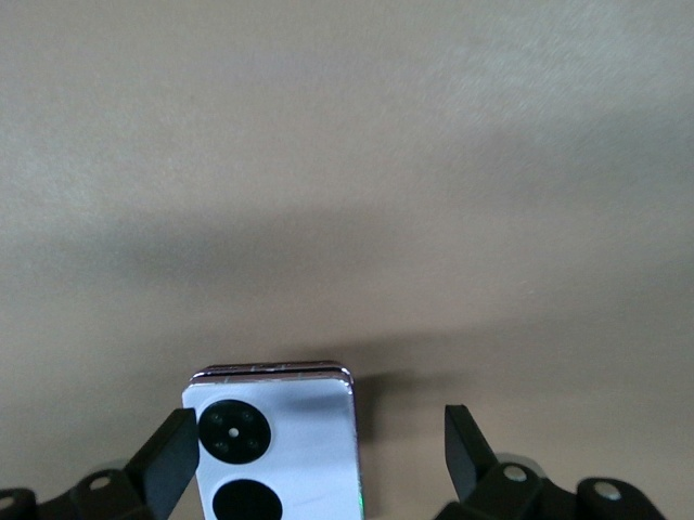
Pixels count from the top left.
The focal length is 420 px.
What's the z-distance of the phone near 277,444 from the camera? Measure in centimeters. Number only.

17.6

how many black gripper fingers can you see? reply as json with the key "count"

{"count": 2}

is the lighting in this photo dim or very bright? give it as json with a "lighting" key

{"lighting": "dim"}

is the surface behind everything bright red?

no, it's a dull greyish beige.

